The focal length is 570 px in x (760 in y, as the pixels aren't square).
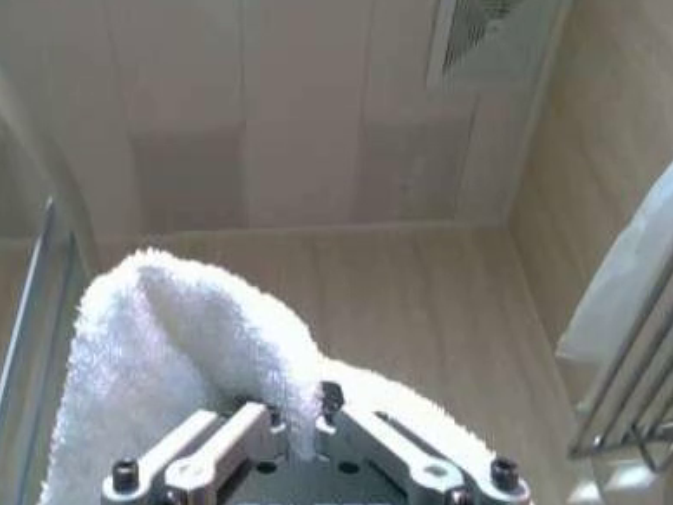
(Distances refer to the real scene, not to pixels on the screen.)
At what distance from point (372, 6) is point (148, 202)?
69.5 cm

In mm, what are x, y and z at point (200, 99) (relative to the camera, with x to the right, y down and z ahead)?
(-328, -275, 1318)

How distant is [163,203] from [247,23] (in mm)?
466

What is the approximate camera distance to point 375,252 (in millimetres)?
1613

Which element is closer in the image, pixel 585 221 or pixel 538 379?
pixel 585 221

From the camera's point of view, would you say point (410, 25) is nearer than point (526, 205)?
Yes

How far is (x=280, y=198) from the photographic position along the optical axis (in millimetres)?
1532

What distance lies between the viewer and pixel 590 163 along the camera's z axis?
50.29 inches

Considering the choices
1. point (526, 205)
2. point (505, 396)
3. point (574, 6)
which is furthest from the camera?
point (526, 205)

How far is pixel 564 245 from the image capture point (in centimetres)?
140.3

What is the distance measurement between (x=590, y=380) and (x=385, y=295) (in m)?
0.49

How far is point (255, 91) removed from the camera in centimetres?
133.0

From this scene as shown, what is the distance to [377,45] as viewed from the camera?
4.301 feet

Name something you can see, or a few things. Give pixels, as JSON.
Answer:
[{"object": "towel", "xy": [174, 361]}]

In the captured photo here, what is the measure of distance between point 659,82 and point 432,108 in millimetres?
502

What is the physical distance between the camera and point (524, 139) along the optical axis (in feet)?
5.04

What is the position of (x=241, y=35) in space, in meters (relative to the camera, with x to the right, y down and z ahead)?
(-0.214, -0.366, 1.242)

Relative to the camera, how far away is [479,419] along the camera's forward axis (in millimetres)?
1399
